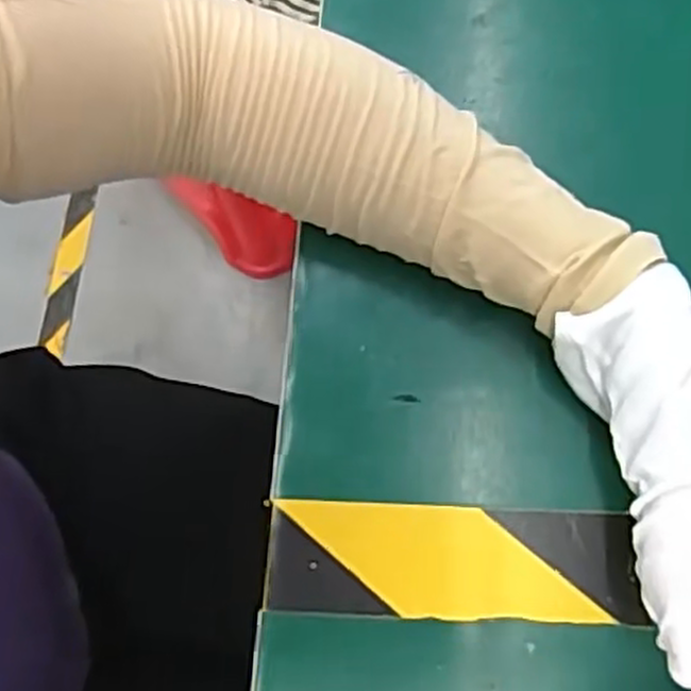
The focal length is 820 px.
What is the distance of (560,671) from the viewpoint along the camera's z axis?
298mm

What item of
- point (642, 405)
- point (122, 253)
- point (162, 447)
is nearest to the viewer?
point (642, 405)

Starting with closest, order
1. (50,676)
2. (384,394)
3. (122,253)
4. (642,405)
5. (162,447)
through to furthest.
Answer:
(642,405) → (384,394) → (50,676) → (162,447) → (122,253)

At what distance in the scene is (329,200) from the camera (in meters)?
0.311

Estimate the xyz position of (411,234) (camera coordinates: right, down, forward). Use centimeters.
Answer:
(2.6, -4.3, 30.6)

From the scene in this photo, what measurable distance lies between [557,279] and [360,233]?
0.280ft

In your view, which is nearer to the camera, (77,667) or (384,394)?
(384,394)

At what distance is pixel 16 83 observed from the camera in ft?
0.821

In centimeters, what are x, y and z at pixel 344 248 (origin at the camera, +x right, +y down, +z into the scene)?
(0.0, -4.2, 33.9)

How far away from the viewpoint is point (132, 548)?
518mm

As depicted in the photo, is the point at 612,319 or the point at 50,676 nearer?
the point at 612,319

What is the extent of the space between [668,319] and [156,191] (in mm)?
1004

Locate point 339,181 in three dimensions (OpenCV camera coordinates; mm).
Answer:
(-2, -62, 301)

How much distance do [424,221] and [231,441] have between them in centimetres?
26.9

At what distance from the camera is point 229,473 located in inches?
20.60

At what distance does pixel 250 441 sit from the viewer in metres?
0.526

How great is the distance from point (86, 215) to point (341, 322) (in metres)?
0.962

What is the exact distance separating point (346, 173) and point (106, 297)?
38.23 inches

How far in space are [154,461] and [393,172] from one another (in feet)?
0.976

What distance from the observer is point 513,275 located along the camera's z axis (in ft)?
0.951

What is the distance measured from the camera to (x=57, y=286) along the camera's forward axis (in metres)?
1.202

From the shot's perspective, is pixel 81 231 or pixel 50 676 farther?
pixel 81 231

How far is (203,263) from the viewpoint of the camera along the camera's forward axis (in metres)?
1.189
